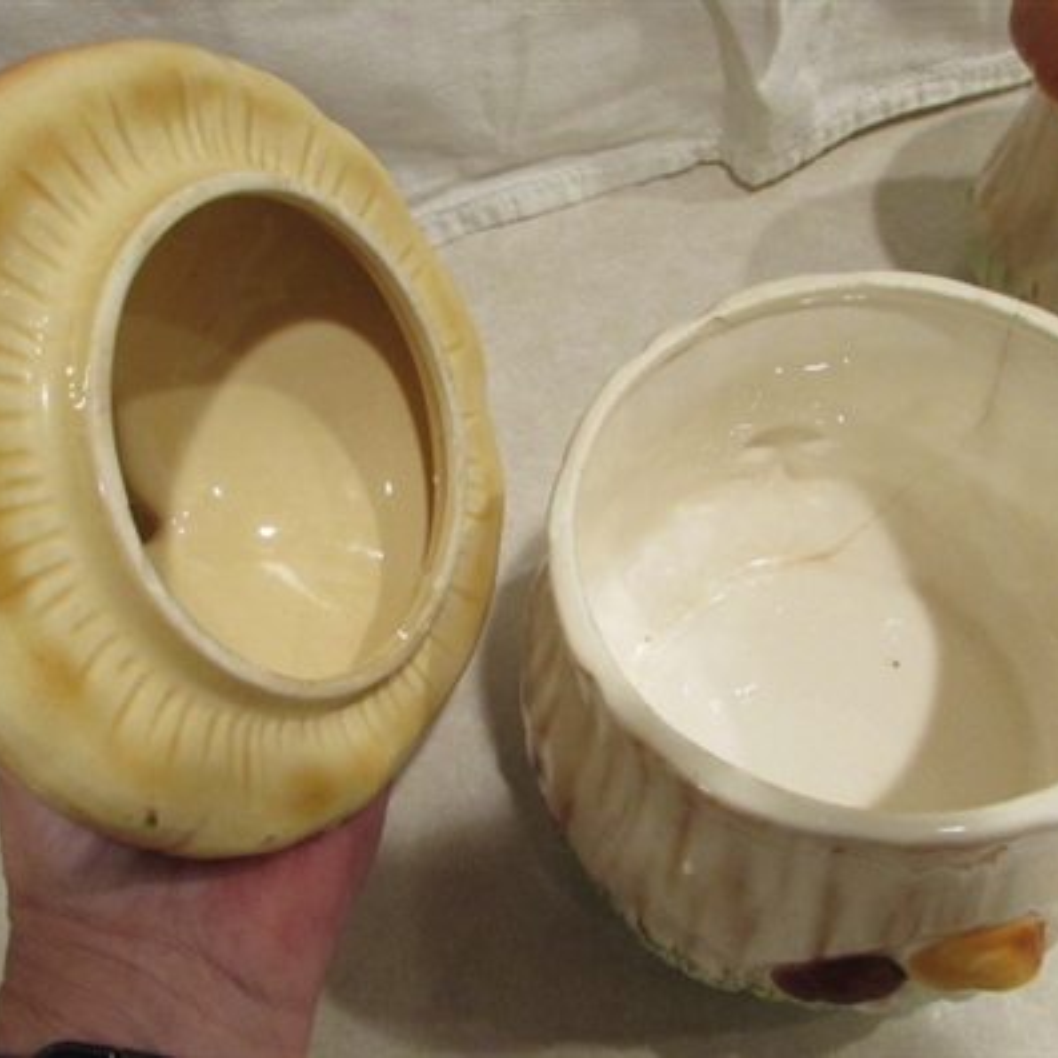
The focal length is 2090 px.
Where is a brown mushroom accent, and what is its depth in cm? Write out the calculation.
Position in the image: (982, 958)
Opposite edges: (910, 974), (1043, 944)
Size in pixels = √((1043 - 910)² + (974 - 944)²) = 136 px
Physical size ≈ 2.6 cm
Depth = focal length · physical size / size in pixels = 2090 · 2.6 / 136 = 40.0 cm
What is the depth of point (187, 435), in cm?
46.1
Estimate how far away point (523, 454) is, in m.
0.58
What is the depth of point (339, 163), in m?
0.43
